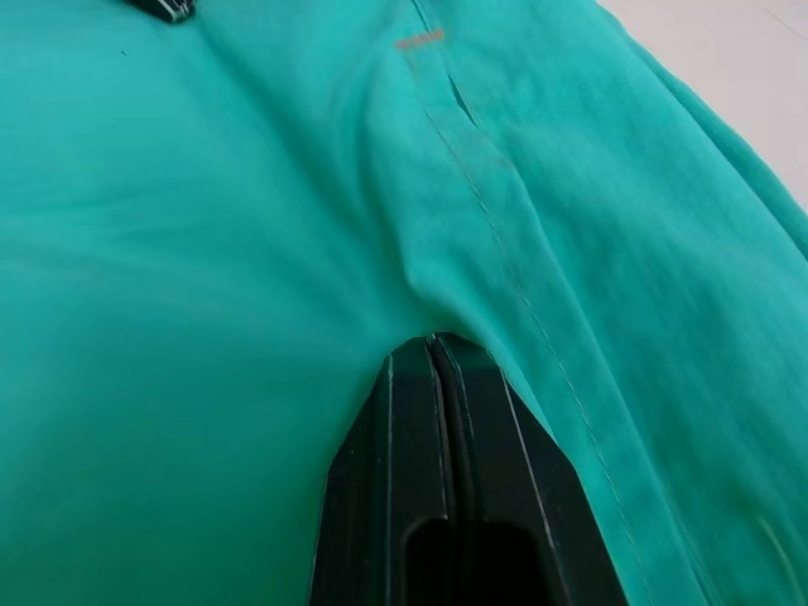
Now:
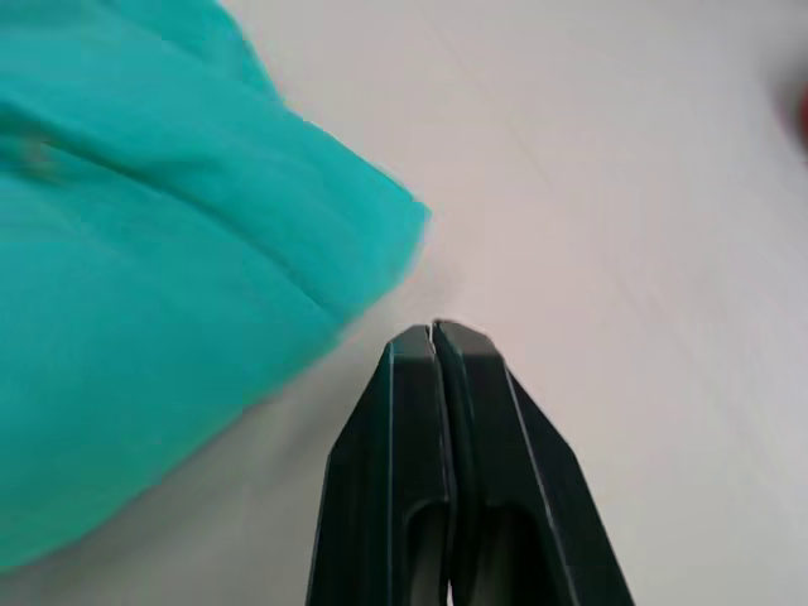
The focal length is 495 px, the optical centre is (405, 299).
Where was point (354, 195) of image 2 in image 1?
out of view
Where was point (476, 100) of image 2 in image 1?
out of view
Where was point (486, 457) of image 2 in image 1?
on the gripper
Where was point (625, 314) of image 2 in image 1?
out of view
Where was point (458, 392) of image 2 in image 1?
on the gripper
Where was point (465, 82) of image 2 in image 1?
out of view
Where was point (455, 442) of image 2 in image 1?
on the gripper
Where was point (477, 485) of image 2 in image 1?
on the gripper
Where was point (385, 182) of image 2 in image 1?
out of view
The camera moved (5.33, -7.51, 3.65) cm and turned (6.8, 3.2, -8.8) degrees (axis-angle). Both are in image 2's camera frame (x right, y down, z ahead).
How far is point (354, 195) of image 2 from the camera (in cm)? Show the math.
Same point in image 1: out of view, so can't triangulate
Depth by eye ≈ 11.6 cm
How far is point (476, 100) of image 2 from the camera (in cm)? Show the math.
Same point in image 1: out of view, so can't triangulate
Depth by eye ≈ 18.7 cm
